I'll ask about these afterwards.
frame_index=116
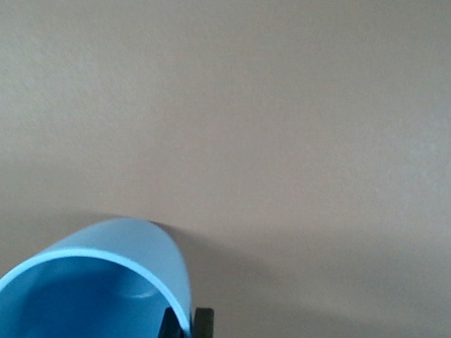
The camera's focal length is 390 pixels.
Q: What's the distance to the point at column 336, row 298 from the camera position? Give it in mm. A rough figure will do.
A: 241 mm
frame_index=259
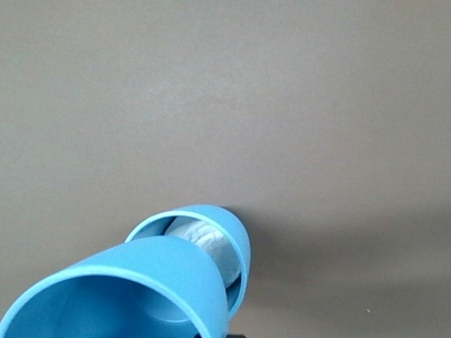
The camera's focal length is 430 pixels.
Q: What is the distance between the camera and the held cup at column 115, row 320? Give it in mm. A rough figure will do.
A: 209 mm
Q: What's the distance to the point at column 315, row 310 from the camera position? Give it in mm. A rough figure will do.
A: 349 mm
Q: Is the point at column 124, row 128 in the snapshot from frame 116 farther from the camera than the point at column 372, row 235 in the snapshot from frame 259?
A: no
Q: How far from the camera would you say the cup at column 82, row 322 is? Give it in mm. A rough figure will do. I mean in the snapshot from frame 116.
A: 191 mm
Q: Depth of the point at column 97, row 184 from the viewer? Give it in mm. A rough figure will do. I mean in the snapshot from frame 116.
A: 238 mm
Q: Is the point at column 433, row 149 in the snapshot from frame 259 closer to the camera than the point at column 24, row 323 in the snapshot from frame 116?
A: no
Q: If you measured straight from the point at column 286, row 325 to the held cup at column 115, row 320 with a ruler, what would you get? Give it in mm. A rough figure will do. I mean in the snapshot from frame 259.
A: 188 mm
